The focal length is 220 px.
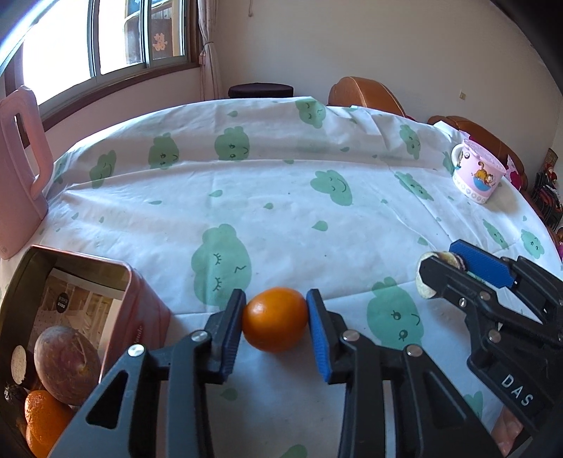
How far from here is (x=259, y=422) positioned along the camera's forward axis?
8.4 cm

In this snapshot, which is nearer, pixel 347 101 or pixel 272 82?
pixel 347 101

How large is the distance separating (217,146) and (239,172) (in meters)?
0.053

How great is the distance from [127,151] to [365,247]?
307 millimetres

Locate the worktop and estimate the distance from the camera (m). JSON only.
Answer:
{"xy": [282, 183], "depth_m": 0.220}

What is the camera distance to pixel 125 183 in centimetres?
20.7

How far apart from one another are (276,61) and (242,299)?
2.419 m

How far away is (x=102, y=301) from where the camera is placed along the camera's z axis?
0.118 meters

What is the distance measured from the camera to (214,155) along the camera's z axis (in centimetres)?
24.4

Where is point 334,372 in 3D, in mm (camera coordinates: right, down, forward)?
(21, 46, 64)

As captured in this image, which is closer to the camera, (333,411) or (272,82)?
(333,411)

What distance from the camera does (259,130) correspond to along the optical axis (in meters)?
0.248

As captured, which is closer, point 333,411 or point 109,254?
point 333,411

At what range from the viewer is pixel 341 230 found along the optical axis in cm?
17.8

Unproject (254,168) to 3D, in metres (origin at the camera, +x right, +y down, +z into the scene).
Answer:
(-0.024, -0.083, 0.237)

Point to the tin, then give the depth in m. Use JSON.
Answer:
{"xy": [141, 310], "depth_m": 0.090}

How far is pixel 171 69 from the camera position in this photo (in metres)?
1.153

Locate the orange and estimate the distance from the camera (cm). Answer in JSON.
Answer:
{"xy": [275, 319], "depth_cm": 9.7}

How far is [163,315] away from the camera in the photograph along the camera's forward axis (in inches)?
4.42

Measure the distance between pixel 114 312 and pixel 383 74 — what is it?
2.594 m
